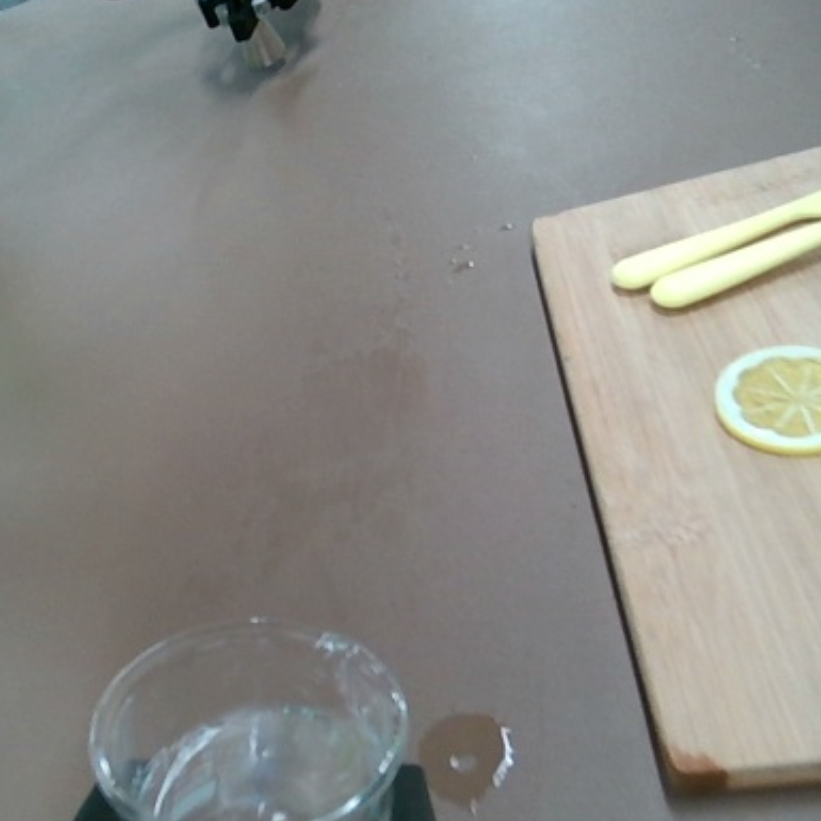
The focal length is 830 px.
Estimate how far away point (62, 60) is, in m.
1.065
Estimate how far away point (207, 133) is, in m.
0.745
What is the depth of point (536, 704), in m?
0.295
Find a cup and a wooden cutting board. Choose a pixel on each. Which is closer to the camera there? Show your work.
Cup: pixel (248, 741), depth ≈ 17.1 cm
Wooden cutting board: pixel (813, 600), depth ≈ 27.1 cm
Compare the depths: 17.1 < 27.1
Answer: cup
